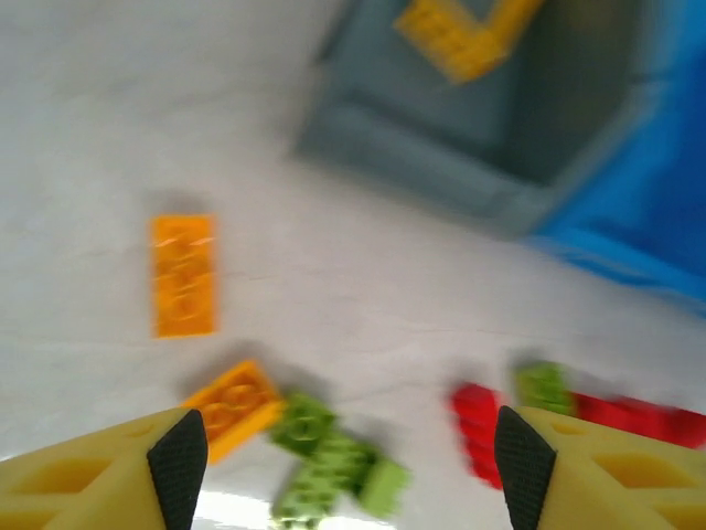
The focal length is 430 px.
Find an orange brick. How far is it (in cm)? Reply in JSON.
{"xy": [184, 275], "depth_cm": 22.6}
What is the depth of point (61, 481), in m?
0.07
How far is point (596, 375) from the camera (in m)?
0.34
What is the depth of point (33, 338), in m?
0.22
